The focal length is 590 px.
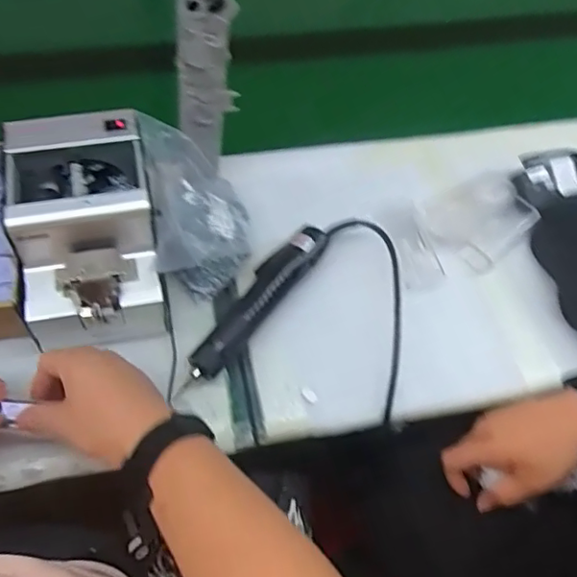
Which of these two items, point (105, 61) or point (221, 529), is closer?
point (221, 529)

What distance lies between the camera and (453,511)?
627 mm

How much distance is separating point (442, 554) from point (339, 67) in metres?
0.656

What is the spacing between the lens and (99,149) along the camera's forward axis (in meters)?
0.521

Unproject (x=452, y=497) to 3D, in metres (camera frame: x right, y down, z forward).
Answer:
(0.162, 0.207, 0.626)

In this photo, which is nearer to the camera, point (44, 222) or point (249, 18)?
point (44, 222)

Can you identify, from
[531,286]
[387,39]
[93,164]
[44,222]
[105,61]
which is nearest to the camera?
[44,222]

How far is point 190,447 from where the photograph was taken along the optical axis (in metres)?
0.418

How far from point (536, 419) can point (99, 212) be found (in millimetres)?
442

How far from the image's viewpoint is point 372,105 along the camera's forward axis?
3.221ft

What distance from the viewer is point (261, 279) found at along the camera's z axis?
61.2cm

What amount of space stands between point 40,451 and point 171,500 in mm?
188

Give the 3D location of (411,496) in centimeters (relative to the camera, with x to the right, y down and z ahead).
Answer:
(12.4, 21.1, 63.8)

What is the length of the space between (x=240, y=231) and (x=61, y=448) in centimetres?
28.1

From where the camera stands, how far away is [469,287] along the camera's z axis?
0.676 m

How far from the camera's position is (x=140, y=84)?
788 millimetres

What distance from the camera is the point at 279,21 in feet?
2.992

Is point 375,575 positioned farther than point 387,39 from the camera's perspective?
No

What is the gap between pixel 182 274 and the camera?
0.614 metres

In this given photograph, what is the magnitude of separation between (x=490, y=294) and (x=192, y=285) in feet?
1.082

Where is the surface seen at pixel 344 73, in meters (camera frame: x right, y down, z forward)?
(0.086, -0.334, 0.897)

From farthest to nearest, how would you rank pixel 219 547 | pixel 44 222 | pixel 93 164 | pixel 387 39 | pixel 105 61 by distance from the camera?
pixel 387 39 > pixel 105 61 > pixel 93 164 > pixel 44 222 > pixel 219 547

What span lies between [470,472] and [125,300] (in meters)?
0.370
